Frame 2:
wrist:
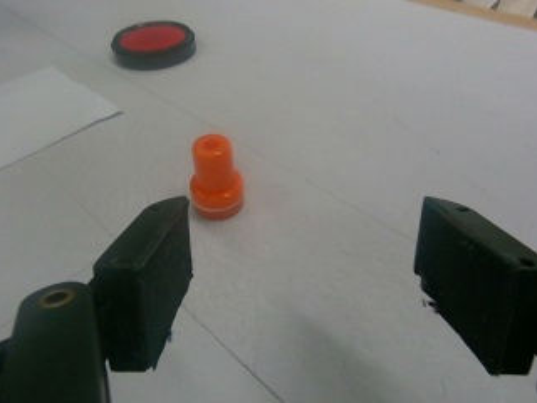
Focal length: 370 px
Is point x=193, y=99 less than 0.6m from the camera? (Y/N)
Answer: Y.
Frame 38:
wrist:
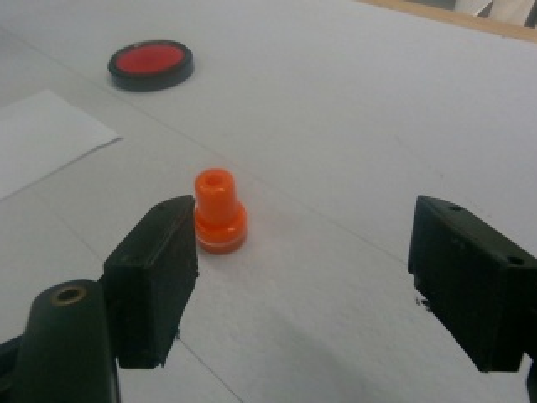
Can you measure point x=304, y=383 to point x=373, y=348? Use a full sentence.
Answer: The direct distance between point x=304, y=383 and point x=373, y=348 works out to 0.031m.
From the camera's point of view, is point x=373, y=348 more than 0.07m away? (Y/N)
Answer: Y.
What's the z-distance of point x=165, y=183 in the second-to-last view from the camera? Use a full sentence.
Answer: The distance between the lens and point x=165, y=183 in the second-to-last view is 0.202m.
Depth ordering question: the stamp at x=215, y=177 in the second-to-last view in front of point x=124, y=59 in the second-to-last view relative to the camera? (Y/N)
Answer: Y.
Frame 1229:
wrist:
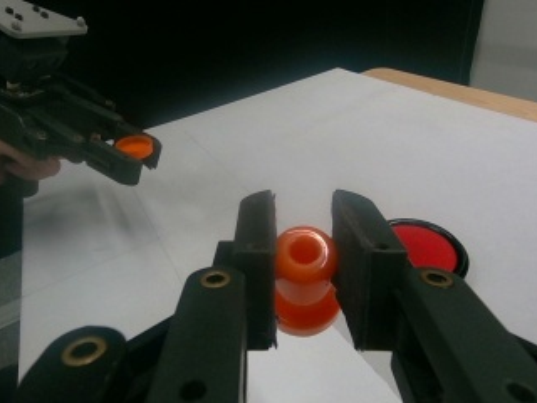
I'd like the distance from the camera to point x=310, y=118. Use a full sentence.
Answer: Seen from the camera, point x=310, y=118 lies at a depth of 0.465m.
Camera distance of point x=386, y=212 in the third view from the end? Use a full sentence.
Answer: Point x=386, y=212 in the third view from the end sits 0.184m from the camera.
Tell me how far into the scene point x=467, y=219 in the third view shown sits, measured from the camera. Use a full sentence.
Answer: The camera sees point x=467, y=219 in the third view shown at a depth of 0.275m.
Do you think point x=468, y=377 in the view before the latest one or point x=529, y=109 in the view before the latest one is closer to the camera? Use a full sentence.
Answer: Depth-wise, of point x=468, y=377 in the view before the latest one and point x=529, y=109 in the view before the latest one, the nearer is point x=468, y=377 in the view before the latest one.
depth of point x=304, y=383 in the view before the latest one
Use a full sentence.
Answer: The camera's distance to point x=304, y=383 in the view before the latest one comes out to 0.137m.
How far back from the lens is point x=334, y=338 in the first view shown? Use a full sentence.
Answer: Along the camera's viewing axis, point x=334, y=338 in the first view shown is 0.141m out.
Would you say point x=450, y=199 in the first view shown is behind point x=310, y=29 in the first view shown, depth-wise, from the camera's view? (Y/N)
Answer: N.
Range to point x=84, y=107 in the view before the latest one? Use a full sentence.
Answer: The range from the camera to point x=84, y=107 in the view before the latest one is 0.278m.
